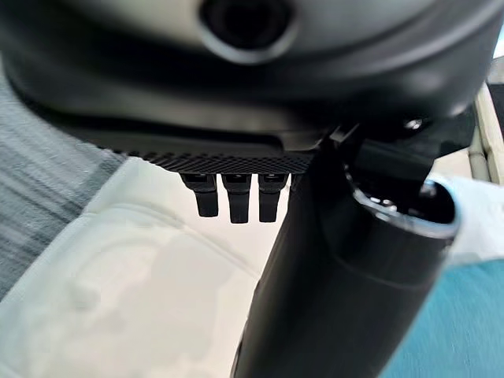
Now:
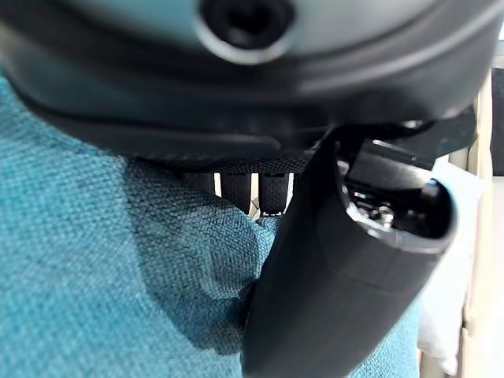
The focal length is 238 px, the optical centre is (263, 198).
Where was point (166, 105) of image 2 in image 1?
on the gripper
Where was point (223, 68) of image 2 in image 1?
on the gripper
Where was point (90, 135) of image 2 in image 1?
on the gripper
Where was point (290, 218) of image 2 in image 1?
on the gripper
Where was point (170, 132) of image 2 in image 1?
on the gripper
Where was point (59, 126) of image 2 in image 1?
on the gripper
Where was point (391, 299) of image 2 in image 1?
on the gripper
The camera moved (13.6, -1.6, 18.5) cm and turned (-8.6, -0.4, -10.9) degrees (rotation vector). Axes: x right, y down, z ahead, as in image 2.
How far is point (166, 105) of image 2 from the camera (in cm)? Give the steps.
Same point in image 1: it moves with the camera, so can't triangulate
Depth ≈ 5.7 cm
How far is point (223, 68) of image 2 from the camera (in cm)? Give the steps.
Same point in image 1: it moves with the camera, so can't triangulate
Depth ≈ 4.9 cm
